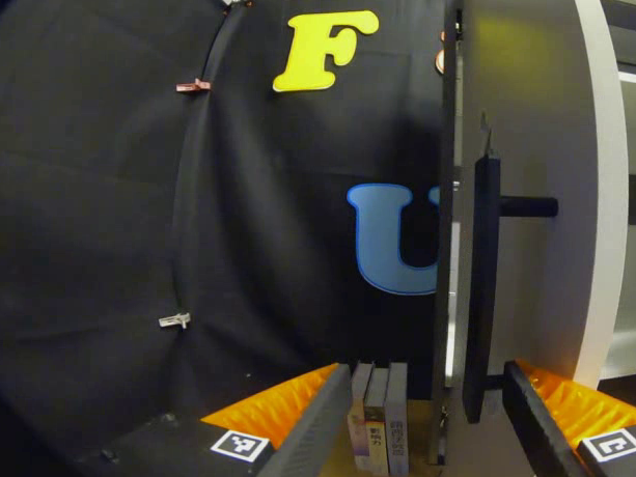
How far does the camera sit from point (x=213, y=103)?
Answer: 88.5 cm
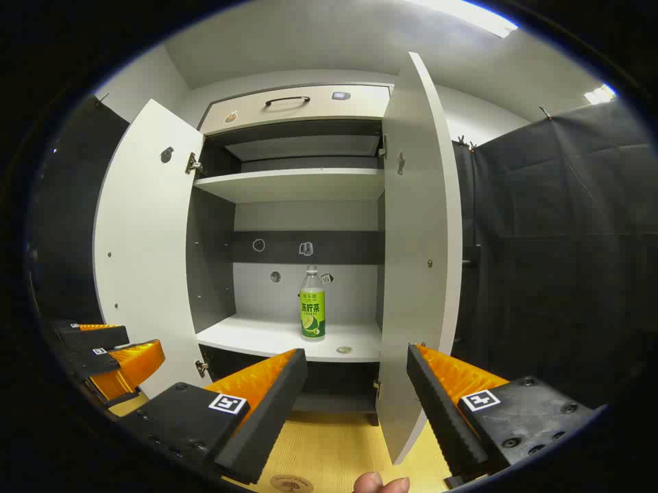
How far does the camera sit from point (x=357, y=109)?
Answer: 44.5 cm
